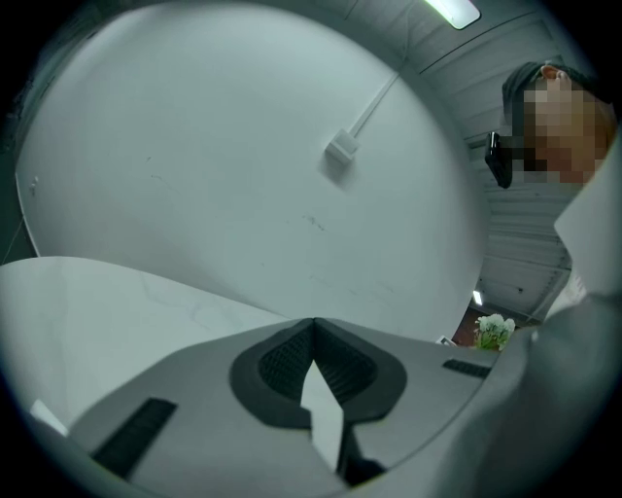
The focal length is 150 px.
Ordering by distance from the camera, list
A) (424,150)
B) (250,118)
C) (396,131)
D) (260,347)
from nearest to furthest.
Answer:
1. (260,347)
2. (250,118)
3. (396,131)
4. (424,150)

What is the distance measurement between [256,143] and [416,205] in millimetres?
679

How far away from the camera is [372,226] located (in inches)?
19.97

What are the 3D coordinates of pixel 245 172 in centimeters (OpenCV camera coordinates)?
(-18.4, -21.3, 36.4)

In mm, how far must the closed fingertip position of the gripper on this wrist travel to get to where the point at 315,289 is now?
373

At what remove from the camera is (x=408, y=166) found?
0.529m

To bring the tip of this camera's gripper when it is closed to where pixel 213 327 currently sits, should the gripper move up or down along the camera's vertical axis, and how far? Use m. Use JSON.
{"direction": "down", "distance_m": 0.105}

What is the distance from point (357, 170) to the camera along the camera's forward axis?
0.460 meters

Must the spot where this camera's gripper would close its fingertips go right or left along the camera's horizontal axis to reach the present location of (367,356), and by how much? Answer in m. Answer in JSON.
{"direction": "right", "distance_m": 0.019}

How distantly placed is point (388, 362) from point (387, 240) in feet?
1.828

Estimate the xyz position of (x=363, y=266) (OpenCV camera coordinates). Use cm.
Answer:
(19.4, 6.5, 51.9)

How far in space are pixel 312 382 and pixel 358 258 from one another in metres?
0.397

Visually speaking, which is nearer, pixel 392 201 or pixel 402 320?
pixel 392 201

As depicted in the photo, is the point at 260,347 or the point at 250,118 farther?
the point at 250,118

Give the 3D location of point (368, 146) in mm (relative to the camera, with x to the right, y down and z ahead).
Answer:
(214, -380, 461)

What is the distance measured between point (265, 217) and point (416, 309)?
2.877ft

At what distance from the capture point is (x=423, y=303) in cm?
69.3

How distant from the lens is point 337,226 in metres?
0.467

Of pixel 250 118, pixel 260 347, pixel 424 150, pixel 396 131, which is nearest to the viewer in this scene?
pixel 260 347

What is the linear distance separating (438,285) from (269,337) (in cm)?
105.2

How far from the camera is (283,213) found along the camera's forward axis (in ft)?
1.351

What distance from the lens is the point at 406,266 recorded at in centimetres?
59.3

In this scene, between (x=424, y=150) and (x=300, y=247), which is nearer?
(x=300, y=247)

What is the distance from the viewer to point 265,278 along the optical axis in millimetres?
422

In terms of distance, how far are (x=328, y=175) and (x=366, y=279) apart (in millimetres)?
396

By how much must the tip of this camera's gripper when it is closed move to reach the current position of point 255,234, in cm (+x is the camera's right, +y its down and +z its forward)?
(-16.6, -9.2, 28.7)

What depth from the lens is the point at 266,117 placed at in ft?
1.151
